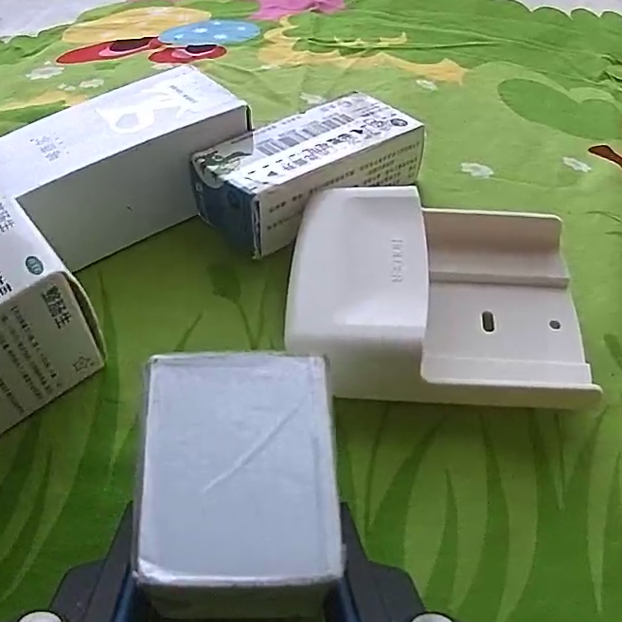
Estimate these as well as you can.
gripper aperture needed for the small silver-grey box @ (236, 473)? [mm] approx. 33 millimeters
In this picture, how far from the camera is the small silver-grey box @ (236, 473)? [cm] approx. 9.6 centimeters
